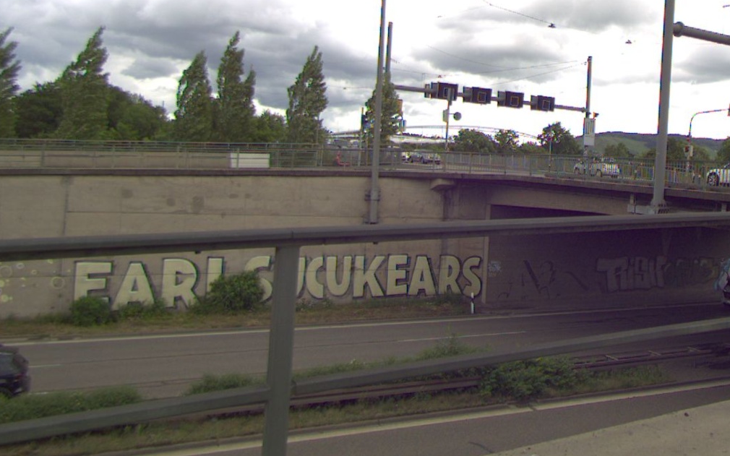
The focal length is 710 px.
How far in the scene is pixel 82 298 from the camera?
31.4 metres

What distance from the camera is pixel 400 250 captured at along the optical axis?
36.8m

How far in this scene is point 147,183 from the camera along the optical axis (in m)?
32.6

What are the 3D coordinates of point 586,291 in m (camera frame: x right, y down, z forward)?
(12.96, 3.67, 40.75)

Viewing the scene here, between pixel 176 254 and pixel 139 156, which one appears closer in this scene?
pixel 176 254

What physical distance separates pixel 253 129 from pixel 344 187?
18.9m

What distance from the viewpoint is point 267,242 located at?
34.5 metres

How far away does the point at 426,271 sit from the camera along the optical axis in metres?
37.4

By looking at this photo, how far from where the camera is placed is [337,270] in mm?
35727

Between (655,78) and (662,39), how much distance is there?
135 centimetres

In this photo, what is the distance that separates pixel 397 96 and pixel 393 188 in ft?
64.5

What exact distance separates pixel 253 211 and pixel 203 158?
6982mm

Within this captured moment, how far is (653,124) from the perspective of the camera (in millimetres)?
23492

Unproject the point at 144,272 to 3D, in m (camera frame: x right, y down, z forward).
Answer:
(-9.15, 1.70, 32.87)

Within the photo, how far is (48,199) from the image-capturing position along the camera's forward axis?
3146 centimetres

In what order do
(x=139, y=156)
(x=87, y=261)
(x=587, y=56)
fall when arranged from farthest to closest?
(x=587, y=56), (x=139, y=156), (x=87, y=261)

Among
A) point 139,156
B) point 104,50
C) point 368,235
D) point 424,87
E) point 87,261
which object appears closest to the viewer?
point 87,261

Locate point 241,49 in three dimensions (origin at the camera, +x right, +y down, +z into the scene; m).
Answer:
(-8.31, -11.75, 50.10)

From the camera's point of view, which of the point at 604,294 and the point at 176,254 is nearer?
the point at 176,254

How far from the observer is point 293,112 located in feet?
149

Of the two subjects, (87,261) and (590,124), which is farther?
(590,124)

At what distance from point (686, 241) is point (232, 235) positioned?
1121 inches

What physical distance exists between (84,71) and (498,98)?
3116 cm
